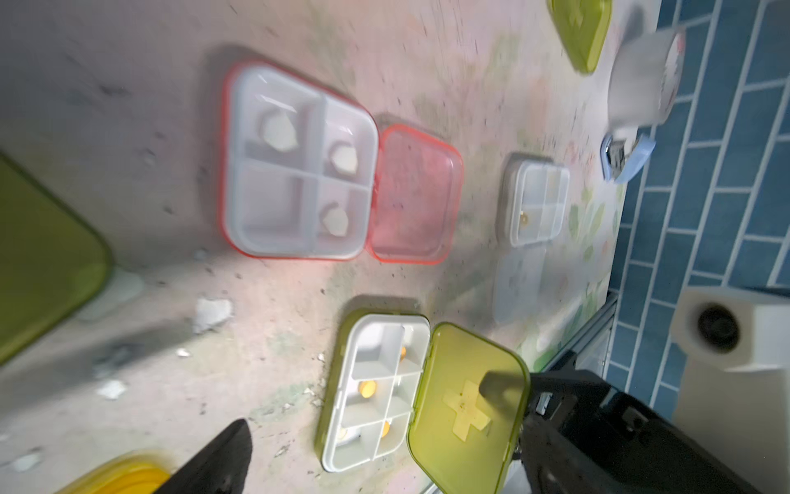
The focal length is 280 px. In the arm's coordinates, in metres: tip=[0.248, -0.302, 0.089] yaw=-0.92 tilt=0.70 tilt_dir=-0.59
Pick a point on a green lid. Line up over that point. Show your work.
Green lid: at (466, 445)
Going straight down, the gripper lands at: (302, 335)
Error right in the image ≈ 0.076 m
Error up in the image ≈ -0.073 m
Image right, in the arm's axes = (cos(yaw), sin(yaw)) = (cos(-0.92), sin(-0.92)) = (0.606, -0.796)
Image up, in the arm's axes = (-sin(yaw), cos(yaw)) = (0.796, 0.606)
Move = error right × image right + error up × image up = 0.076 × (0.606, -0.796) + (-0.073) × (0.796, 0.606) = (-0.012, -0.105) m
Target = tip + move = (0.248, -0.302) + (-0.012, -0.105) = (0.236, -0.407) m
Length of the move = √((-0.012)² + (-0.105)²) = 0.106 m
Lined up to begin with (within 0.02 m)? 0.106 ≥ 0.02, so no
